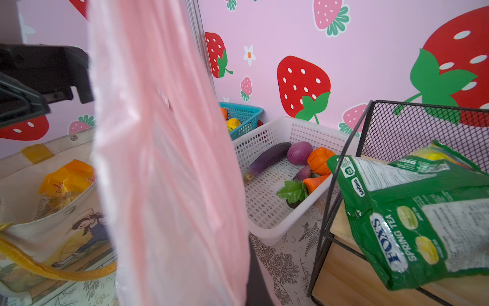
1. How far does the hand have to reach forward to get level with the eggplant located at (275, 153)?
0.396 meters
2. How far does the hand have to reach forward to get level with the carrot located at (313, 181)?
0.241 meters
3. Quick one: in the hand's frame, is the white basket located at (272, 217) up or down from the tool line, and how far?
0.218 meters down
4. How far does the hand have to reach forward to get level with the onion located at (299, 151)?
0.360 meters
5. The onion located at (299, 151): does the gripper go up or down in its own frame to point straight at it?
down
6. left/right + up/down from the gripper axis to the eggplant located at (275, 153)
0.109 meters right / 0.159 meters down
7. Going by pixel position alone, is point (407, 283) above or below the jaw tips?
below
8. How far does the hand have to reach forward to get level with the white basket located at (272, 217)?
0.219 meters
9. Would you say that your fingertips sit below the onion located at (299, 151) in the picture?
yes
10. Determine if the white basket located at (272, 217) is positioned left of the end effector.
no
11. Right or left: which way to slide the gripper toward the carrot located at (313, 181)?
right
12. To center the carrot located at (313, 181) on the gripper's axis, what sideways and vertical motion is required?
0.161 meters right / 0.140 meters down
